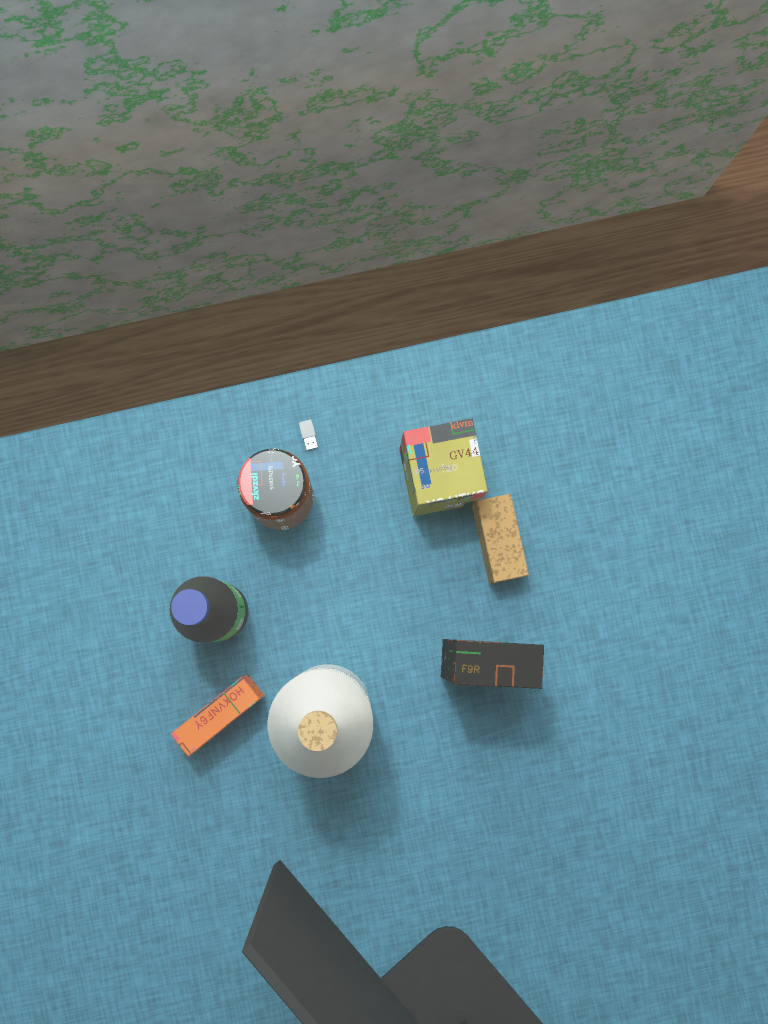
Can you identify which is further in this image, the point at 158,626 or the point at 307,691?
the point at 158,626

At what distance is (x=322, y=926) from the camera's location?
45.08 inches

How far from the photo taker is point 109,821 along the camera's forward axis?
1.281 metres

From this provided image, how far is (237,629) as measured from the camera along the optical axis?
4.095 feet

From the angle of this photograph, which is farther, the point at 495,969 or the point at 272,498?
the point at 495,969

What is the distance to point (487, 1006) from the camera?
1.262 m

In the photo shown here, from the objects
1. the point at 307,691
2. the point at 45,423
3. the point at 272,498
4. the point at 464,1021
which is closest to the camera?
the point at 307,691

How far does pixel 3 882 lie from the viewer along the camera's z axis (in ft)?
4.179

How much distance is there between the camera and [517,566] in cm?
126.0

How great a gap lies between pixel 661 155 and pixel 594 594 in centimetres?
79.1

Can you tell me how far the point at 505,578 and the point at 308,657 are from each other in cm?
21.7

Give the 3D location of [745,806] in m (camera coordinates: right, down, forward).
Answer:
(0.366, 0.298, 1.295)

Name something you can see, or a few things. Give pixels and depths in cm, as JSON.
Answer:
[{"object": "bottle", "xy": [321, 721], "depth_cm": 98.7}]

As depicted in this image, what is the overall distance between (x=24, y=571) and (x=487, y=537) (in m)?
0.471

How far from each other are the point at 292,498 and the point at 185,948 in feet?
1.542

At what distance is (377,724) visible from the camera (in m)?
1.296

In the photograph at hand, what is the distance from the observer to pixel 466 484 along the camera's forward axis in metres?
1.200

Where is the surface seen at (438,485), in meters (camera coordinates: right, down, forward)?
(0.051, -0.025, 1.200)
